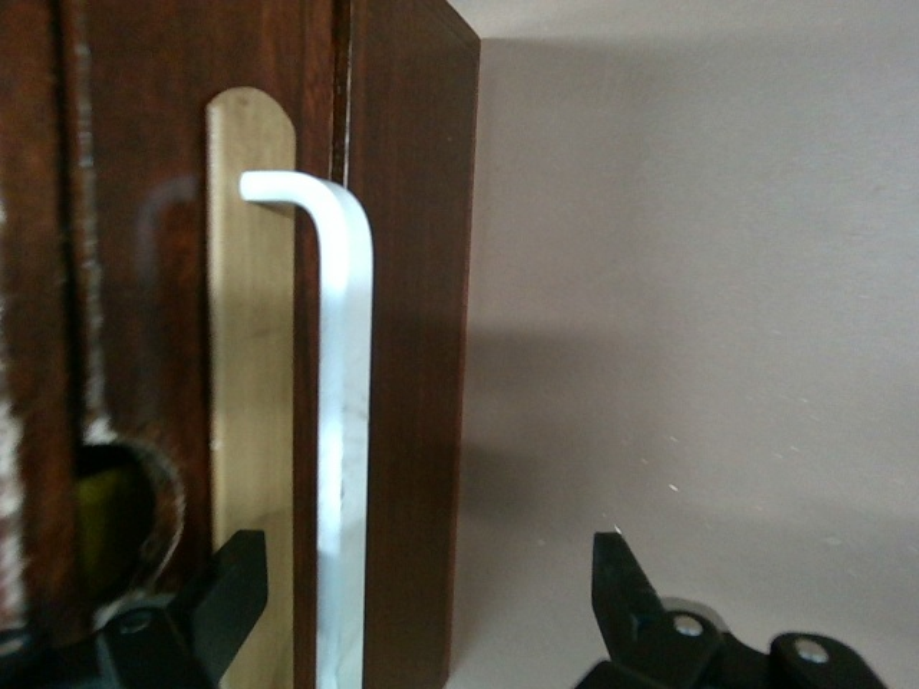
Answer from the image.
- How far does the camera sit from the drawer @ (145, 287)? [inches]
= 5
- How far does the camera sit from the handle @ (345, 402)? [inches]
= 5
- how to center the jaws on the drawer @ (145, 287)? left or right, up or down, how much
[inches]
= 2 left, 3 up
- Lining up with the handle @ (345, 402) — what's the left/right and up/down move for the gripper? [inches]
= 1 left, 2 up
